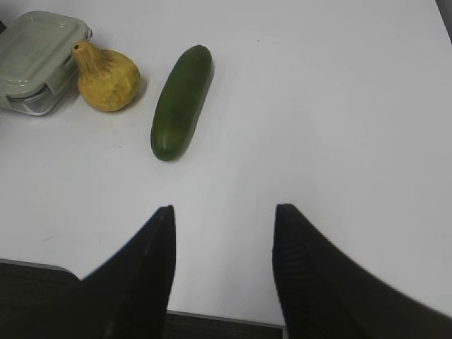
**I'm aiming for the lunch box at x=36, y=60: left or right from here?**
Left, no doubt.

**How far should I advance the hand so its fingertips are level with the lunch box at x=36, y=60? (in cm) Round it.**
31 centimeters along the approach axis.

